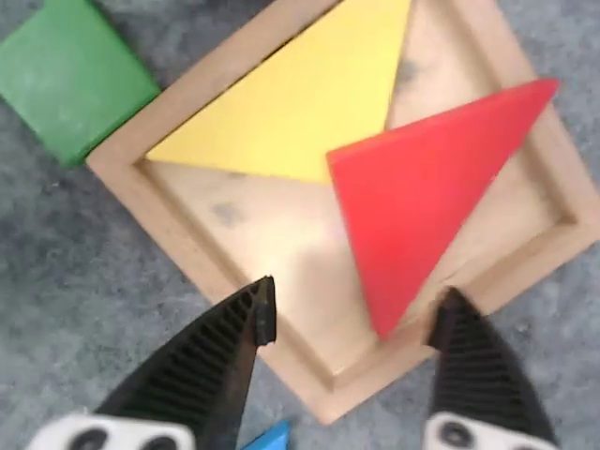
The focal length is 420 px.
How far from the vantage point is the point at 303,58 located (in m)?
0.123

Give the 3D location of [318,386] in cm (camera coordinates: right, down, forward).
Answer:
(0.3, 5.7, 15.0)

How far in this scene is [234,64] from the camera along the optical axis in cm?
12.2

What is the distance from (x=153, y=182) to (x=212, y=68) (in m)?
0.039

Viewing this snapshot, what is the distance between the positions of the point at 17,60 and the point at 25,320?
0.276ft

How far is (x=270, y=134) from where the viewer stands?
12.7 centimetres

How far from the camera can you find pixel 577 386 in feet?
0.554

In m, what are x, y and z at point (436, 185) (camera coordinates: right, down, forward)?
(0.040, -0.013, 0.133)

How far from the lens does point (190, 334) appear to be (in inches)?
3.82

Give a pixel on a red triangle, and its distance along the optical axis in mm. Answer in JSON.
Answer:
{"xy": [431, 187], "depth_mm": 133}

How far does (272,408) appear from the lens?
6.35 inches

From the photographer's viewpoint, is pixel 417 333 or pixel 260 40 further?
pixel 417 333

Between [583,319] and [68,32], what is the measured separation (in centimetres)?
19.7

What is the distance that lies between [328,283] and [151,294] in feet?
0.201

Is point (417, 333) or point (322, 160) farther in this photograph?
point (417, 333)

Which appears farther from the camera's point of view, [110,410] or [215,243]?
[215,243]

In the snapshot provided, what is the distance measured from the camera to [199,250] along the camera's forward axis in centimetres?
13.5

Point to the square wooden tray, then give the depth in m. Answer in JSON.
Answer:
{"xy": [188, 239], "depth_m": 0.133}

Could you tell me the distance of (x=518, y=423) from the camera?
78 millimetres

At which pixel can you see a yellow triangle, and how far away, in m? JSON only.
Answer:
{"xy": [300, 94], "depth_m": 0.125}
